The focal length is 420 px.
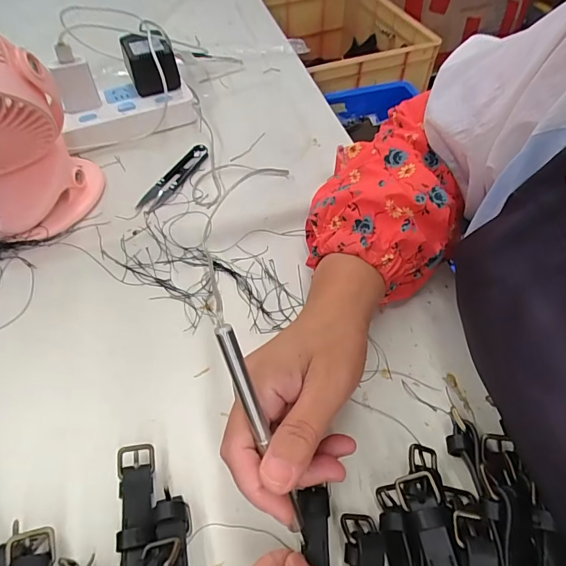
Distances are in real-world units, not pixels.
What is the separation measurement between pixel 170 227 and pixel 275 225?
0.306ft

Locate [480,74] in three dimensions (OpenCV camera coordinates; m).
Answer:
(0.134, -0.142, 0.288)

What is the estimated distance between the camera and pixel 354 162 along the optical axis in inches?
13.80

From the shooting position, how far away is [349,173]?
1.137 feet

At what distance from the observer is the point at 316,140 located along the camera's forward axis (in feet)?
1.503

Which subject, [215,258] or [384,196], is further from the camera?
[215,258]

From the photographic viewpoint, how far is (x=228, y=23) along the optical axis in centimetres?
57.0

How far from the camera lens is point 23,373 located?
0.308m

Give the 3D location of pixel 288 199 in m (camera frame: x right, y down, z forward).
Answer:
(0.005, -0.079, 0.400)

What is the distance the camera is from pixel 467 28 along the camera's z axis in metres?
1.483

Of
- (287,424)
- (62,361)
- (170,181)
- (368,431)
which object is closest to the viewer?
(287,424)

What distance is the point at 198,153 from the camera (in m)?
0.448

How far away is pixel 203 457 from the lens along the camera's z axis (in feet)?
0.916

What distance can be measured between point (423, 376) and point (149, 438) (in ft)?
0.646

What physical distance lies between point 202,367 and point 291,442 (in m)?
0.124

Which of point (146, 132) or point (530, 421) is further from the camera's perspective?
point (146, 132)

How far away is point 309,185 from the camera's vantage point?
0.417 metres

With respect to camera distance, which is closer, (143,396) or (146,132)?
(143,396)

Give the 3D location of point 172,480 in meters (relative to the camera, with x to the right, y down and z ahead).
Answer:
(-0.071, 0.126, 0.270)

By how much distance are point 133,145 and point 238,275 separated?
20.6 cm

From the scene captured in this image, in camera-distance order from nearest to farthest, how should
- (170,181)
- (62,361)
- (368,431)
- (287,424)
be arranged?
1. (287,424)
2. (368,431)
3. (62,361)
4. (170,181)

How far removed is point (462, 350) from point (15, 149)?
0.377 metres

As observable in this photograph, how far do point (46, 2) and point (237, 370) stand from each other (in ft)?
1.978
